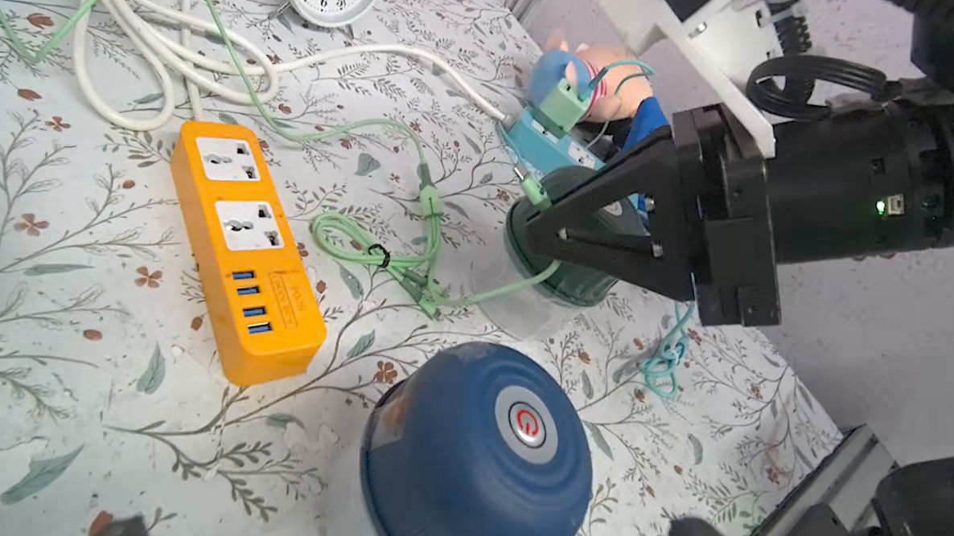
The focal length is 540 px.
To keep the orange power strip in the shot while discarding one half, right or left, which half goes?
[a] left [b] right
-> b
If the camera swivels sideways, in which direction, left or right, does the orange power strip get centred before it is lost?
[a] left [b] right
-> a
